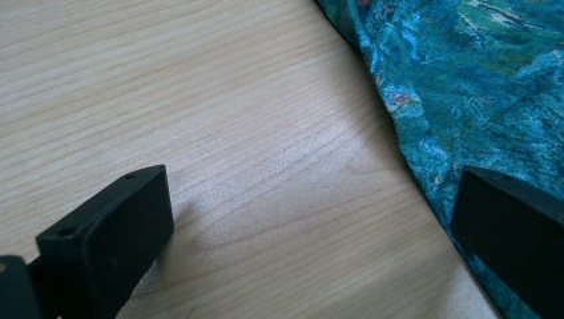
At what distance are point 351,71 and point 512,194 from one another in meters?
0.081

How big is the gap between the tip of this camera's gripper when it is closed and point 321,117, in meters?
0.025

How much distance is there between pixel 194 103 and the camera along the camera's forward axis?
0.389 ft

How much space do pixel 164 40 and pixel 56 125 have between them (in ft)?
0.192

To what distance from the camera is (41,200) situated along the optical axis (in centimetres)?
10.0

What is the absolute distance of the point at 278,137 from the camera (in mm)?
111

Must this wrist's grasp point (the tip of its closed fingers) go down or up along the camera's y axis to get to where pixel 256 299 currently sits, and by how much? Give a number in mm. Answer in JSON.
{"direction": "down", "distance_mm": 34}

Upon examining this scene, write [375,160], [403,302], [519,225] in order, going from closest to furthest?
[519,225], [403,302], [375,160]

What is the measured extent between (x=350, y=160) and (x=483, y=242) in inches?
1.88

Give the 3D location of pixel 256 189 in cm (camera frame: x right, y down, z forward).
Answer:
(-0.9, 1.0, 10.2)

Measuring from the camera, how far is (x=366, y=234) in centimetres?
9.5

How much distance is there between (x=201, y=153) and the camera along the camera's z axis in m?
0.108

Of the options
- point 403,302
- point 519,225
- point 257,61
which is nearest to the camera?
point 519,225

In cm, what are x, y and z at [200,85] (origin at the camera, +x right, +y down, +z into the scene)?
(-3.5, -3.2, 12.3)

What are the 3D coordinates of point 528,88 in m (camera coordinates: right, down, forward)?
(0.097, -0.028, 0.112)

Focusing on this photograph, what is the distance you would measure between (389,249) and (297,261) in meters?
0.030

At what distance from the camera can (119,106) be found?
118mm

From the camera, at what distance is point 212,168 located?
105 mm

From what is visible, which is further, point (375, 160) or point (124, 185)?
point (375, 160)

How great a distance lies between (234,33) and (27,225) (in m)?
0.111

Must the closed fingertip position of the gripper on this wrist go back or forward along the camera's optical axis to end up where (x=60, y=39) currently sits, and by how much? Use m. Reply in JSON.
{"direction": "forward", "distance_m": 0.022}

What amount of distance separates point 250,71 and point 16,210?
0.327ft

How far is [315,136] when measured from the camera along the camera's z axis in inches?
4.39

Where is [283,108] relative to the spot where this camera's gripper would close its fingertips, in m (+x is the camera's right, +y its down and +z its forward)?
(-0.009, -0.028, 0.004)

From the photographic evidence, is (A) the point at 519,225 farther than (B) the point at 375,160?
No

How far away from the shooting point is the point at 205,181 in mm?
103

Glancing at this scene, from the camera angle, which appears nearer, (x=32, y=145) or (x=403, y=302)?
(x=403, y=302)
